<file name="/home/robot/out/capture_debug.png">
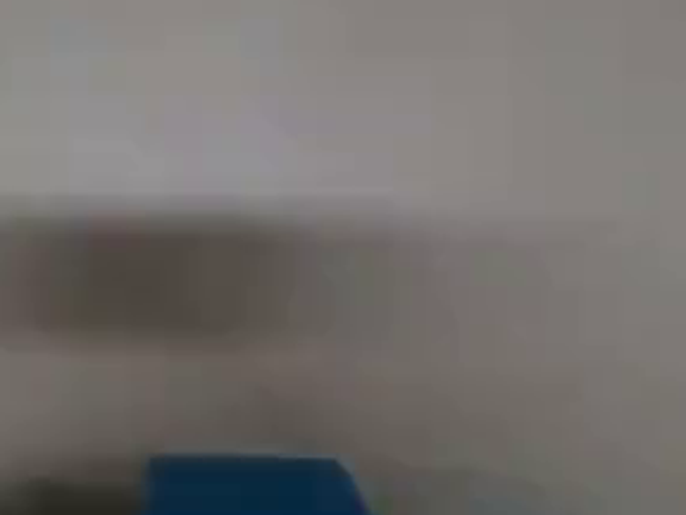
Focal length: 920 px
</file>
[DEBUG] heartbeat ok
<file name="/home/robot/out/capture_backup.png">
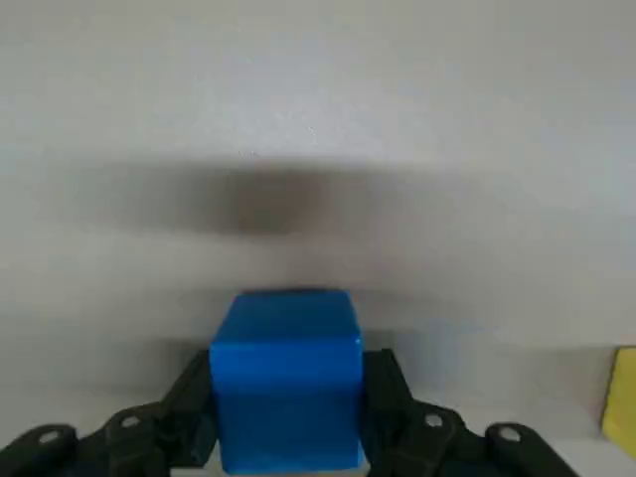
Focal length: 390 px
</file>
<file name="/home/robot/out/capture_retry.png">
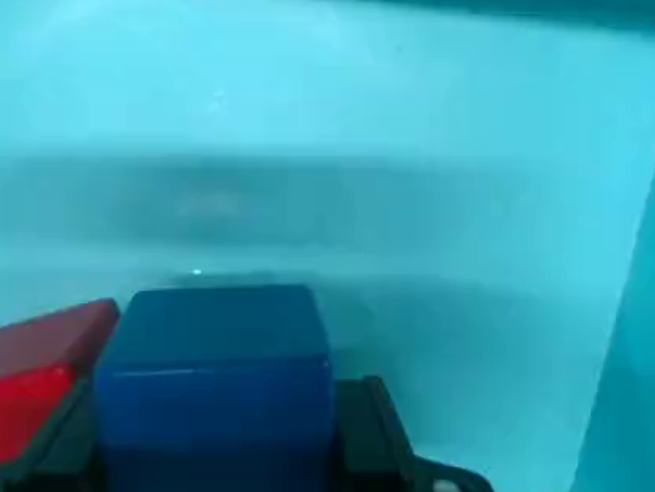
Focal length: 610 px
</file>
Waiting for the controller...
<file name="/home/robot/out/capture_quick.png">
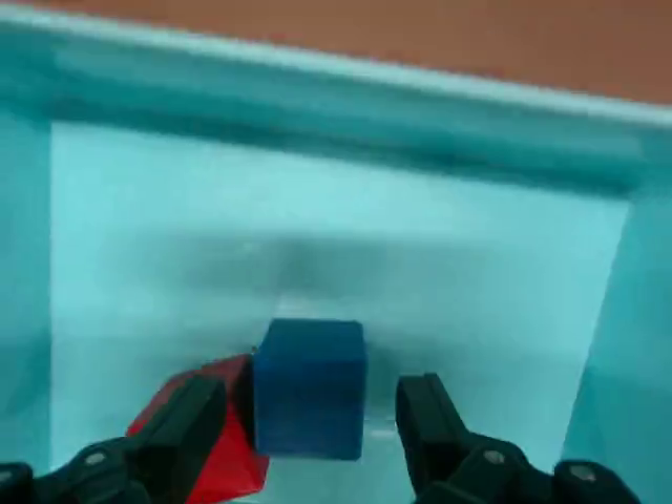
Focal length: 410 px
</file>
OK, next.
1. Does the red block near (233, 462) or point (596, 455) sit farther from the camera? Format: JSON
{"estimate": "point (596, 455)"}
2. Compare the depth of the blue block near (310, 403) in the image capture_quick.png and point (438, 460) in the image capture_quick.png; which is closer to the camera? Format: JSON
{"estimate": "point (438, 460) in the image capture_quick.png"}
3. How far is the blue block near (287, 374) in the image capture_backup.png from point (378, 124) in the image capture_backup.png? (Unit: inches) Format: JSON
{"estimate_in": 4.2}
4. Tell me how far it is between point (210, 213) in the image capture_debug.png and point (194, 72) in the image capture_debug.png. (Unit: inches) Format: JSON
{"estimate_in": 1.3}
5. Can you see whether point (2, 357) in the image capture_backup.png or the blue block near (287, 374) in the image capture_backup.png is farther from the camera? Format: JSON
{"estimate": "point (2, 357) in the image capture_backup.png"}
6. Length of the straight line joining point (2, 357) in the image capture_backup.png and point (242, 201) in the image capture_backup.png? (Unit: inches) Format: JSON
{"estimate_in": 5.1}
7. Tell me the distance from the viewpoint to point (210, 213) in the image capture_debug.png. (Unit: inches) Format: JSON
{"estimate_in": 8.7}
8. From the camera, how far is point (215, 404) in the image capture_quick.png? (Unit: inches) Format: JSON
{"estimate_in": 5.0}
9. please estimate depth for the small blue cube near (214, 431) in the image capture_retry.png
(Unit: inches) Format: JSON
{"estimate_in": 4.6}
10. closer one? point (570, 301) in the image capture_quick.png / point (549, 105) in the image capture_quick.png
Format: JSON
{"estimate": "point (549, 105) in the image capture_quick.png"}
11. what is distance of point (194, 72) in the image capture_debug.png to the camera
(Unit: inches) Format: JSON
{"estimate_in": 8.6}
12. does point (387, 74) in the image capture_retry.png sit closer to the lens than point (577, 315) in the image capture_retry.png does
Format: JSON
{"estimate": true}
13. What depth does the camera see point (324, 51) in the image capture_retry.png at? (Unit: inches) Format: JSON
{"estimate_in": 7.4}
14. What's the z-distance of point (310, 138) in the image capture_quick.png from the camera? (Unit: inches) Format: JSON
{"estimate_in": 7.9}
